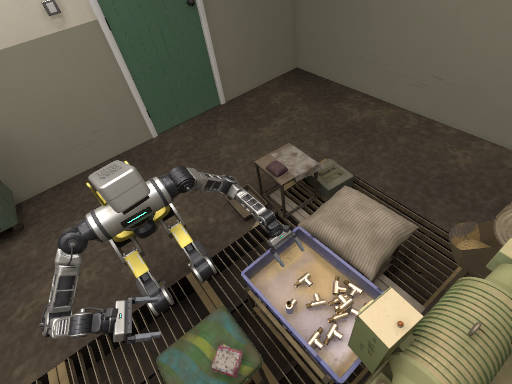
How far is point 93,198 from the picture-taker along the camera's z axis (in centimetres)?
247.2

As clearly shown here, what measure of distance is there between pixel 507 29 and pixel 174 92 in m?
2.636

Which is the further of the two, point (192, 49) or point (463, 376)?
point (192, 49)

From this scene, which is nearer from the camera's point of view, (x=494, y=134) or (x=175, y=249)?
(x=175, y=249)

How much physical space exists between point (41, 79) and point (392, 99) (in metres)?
3.013

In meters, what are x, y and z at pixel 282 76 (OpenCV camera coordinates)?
(0.324, -1.413, 3.560)

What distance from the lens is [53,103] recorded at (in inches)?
91.42

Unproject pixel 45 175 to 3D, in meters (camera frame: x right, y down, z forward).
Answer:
(-1.857, -0.146, 2.568)

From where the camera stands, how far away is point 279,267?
4.814 feet

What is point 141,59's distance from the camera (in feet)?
8.346

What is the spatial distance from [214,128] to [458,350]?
261.8 centimetres

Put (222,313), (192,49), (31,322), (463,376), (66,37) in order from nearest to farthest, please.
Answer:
1. (463,376)
2. (222,313)
3. (31,322)
4. (66,37)
5. (192,49)

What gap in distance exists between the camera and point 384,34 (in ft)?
8.392

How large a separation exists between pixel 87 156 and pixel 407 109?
3.032 m

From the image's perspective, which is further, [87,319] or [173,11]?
[173,11]

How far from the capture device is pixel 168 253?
78.15 inches

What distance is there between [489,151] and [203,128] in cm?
248.3

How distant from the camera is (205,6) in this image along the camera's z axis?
2631 millimetres

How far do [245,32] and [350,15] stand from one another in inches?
40.62

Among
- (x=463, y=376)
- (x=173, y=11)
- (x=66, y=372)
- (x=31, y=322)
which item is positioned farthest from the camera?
(x=173, y=11)

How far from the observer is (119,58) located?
2.423 metres

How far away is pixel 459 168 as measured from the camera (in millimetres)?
2169

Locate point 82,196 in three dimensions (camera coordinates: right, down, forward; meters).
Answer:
(-1.496, 0.039, 2.509)
